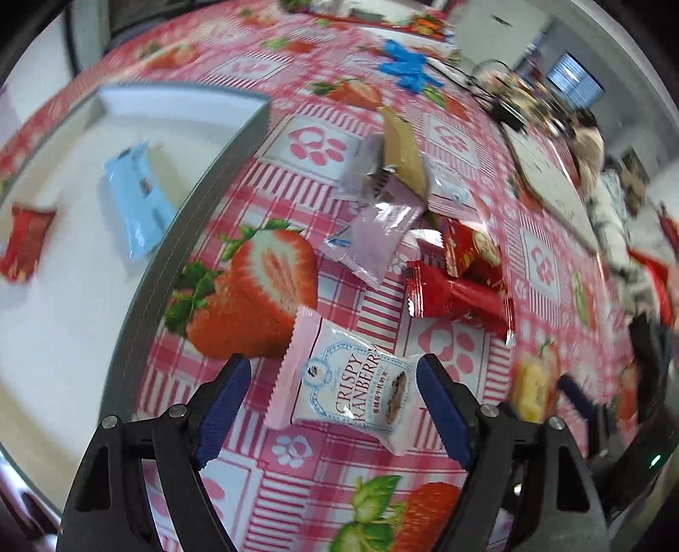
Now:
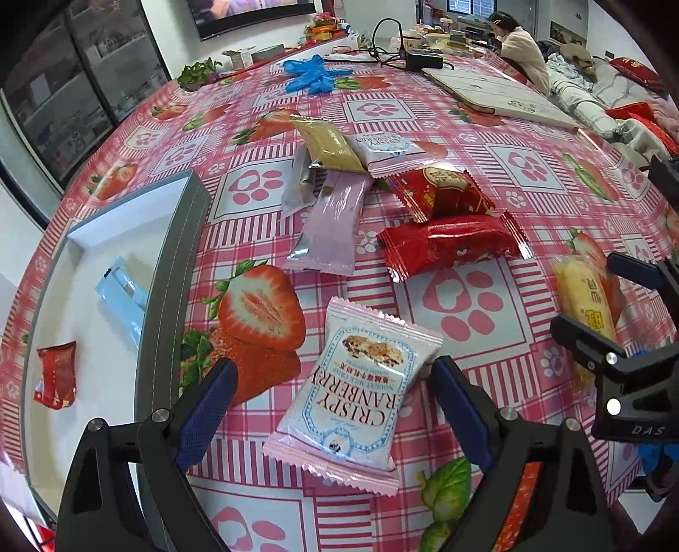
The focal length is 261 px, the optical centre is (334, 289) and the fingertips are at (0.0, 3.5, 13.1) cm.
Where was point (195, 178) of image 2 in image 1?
[266, 111]
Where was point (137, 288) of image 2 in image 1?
[156, 189]
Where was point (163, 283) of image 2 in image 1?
[194, 205]
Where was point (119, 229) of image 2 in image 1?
[154, 112]
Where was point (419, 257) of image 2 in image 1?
[436, 303]
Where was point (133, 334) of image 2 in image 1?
[131, 236]
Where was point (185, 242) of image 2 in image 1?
[229, 170]
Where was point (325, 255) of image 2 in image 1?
[361, 258]
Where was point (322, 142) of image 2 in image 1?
[404, 149]
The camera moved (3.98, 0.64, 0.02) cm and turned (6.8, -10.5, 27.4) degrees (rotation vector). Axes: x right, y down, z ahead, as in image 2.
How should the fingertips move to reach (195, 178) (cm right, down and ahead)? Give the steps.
Same point in image 1: (266, 111)
Lens distortion: large, but it has little effect on this depth
Without the rotation = (266, 111) rotated by (-6.8, 10.5, -27.4) degrees = (258, 194)
Parallax in x = 258 − 195 = 63 px
Pixels from centre = 258 − 334 = -76 px
Depth = (focal length × move right − pixels from centre × move ahead) / parallax = (261 × 3.98 − (-76) × 0.02) / 63 = (1038.78 − (-1.52)) / 63 = 1040.3 / 63 = 16.5 cm
Right of the camera ≈ -10.5 cm
Down from the camera ≈ -8.4 cm
Offset = (right, down, depth) − fingertips = (-10.5, -8.4, 16.5) − (0.0, 3.5, 13.1) = (-10.5, -11.9, 3.4) cm
If I closed now, would that point be between the fingertips? no
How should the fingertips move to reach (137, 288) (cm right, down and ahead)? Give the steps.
Same point in image 1: (156, 189)
Lens distortion: too large to triangulate
Depth by eye ≈ 13.8 cm
Right of the camera ≈ -13.1 cm
Down from the camera ≈ -0.1 cm
Offset = (right, down, depth) − fingertips = (-13.1, -0.1, 13.8) − (0.0, 3.5, 13.1) = (-13.1, -3.6, 0.7) cm
If I closed now, would that point be between the fingertips? no
